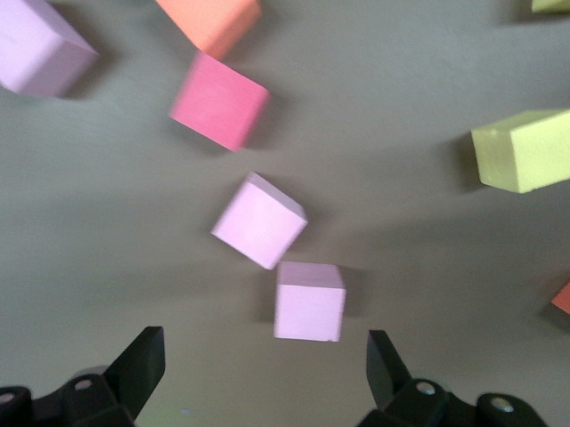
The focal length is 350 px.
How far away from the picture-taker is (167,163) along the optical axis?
355mm

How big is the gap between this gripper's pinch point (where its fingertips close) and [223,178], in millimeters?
229

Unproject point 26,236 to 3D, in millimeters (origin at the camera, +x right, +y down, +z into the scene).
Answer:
(-284, 21, 372)

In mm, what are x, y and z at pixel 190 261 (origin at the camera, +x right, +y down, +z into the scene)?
(-109, 50, 384)

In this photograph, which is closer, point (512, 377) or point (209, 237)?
point (209, 237)

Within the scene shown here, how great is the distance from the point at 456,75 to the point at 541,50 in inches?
3.31

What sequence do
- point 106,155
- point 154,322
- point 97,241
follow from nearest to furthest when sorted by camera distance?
point 106,155, point 97,241, point 154,322

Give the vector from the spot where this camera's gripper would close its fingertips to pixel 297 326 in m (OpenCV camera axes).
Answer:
(0.019, 0.045, 0.177)

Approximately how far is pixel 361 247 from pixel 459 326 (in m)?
0.161

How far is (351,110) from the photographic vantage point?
0.344 meters

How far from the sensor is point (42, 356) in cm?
41.2

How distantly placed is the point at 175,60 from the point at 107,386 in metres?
0.308

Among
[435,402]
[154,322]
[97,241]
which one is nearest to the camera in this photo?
[435,402]

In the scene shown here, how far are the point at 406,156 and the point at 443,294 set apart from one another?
169mm

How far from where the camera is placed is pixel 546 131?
0.294 metres

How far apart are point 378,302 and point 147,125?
0.317 metres

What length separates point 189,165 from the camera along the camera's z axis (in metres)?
0.356

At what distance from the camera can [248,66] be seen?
0.332m

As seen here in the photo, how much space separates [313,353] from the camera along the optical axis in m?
0.418

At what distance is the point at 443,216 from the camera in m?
0.375

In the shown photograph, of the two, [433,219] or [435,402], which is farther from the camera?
[433,219]

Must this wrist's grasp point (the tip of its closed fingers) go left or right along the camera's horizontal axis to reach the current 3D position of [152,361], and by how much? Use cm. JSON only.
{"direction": "left", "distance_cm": 4.4}

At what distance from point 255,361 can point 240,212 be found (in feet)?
0.694

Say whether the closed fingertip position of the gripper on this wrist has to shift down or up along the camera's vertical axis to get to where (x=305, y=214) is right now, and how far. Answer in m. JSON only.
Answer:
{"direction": "up", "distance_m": 0.065}

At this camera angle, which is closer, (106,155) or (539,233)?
(106,155)

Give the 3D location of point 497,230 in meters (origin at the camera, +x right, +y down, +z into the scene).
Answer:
(0.233, 0.015, 0.381)

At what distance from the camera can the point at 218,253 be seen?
0.382 meters
